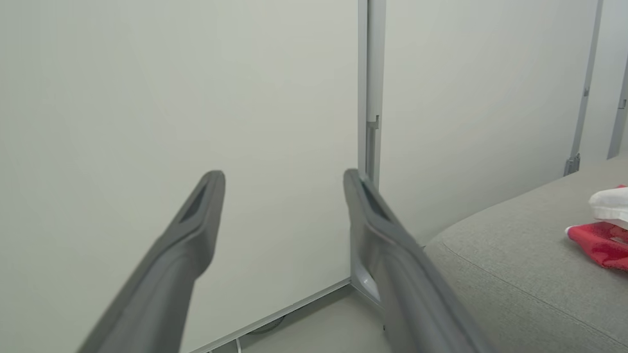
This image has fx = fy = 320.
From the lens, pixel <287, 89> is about 612 mm away.
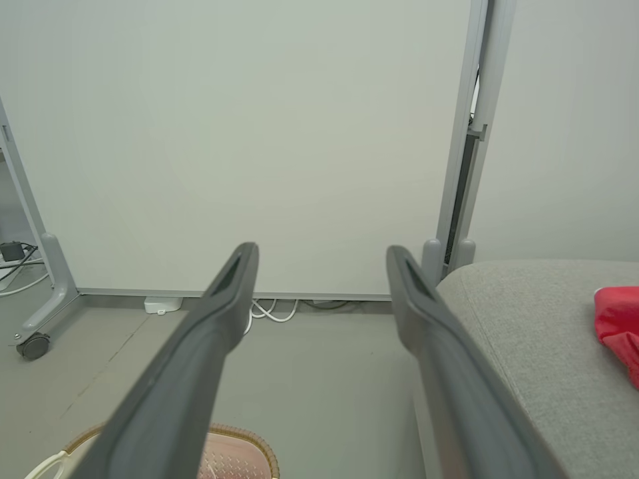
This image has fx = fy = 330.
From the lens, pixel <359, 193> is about 722 mm away.
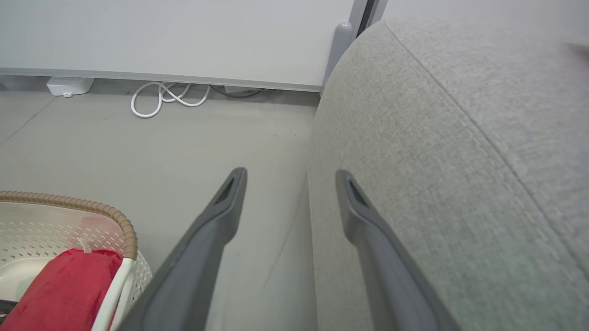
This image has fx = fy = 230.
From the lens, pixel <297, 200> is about 464 mm away.
